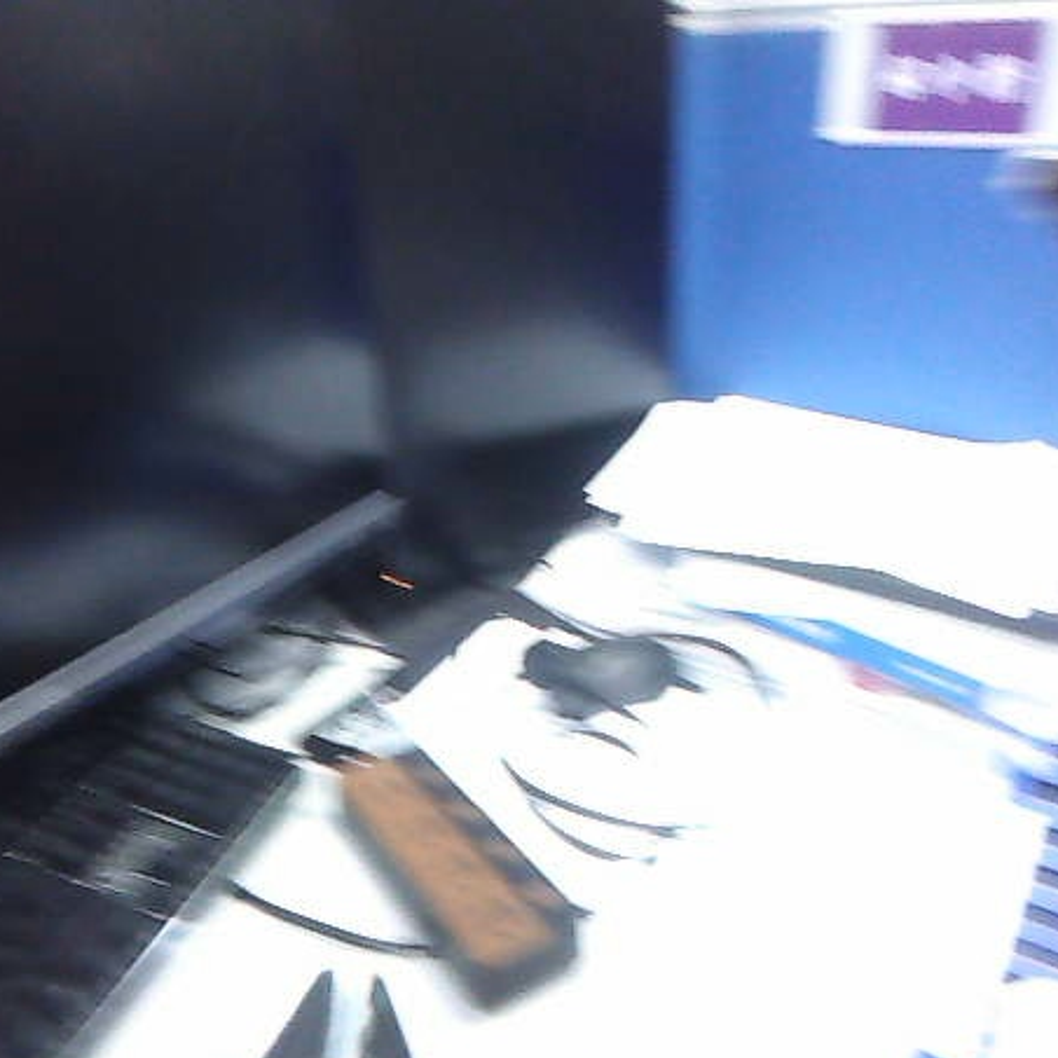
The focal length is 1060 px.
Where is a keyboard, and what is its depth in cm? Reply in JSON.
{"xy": [24, 925], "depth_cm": 57.0}
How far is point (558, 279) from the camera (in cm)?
88.3
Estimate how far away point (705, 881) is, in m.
0.63
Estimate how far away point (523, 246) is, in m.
0.83
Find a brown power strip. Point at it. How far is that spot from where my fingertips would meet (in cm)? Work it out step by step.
Where the fingertips would meet: pixel (349, 990), depth ≈ 9.5 cm
Brown power strip: pixel (497, 914), depth ≈ 57.0 cm
Forward = object depth − fingertip depth = 57.0 − 9.5 = 47.5 cm
Right of the fingertips ≈ 3.3 cm
Down from the fingertips ≈ 14.9 cm
Straight-line distance = √(forward² + right² + down²) = √(47.5² + 3.3² + 14.9²) = 49.9 cm
